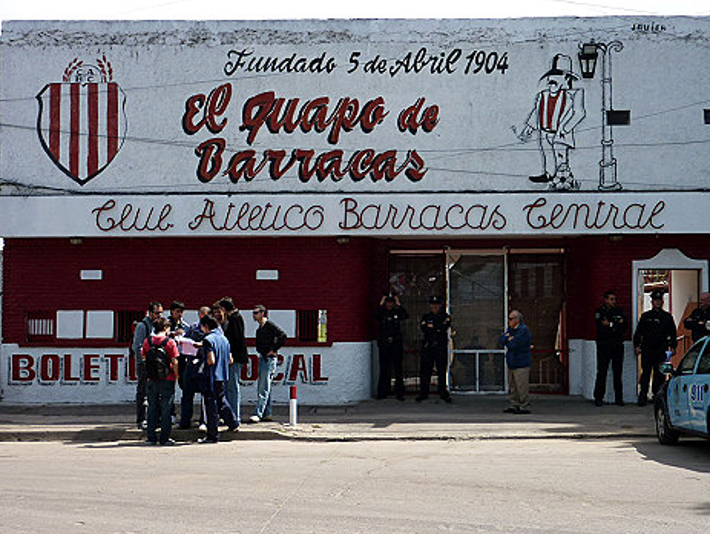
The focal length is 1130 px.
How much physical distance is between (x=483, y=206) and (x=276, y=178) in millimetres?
3886

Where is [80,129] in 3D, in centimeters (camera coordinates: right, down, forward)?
(-517, -259, 2142)

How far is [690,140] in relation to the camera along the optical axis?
20652 mm

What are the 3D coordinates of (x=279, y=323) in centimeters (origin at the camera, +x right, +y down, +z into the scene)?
(-140, 104, 2114)

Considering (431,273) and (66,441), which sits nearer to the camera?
(66,441)

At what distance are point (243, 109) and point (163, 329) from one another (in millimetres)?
6133

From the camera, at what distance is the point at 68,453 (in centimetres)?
1528

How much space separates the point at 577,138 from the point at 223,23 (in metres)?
6.98

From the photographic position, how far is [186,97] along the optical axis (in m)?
21.3

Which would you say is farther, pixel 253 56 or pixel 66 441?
pixel 253 56

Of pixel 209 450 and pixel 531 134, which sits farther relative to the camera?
pixel 531 134

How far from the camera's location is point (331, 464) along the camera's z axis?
538 inches

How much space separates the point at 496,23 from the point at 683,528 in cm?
1371

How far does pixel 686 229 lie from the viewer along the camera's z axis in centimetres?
2040

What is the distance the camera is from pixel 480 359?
22334mm

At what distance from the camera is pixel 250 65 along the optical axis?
21.3m

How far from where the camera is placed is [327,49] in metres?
21.2

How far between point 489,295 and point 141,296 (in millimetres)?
6745

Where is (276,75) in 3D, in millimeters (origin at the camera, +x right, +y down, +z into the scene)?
(-1469, -3589, 21256)

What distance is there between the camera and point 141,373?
57.2 feet

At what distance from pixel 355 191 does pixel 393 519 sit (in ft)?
38.9
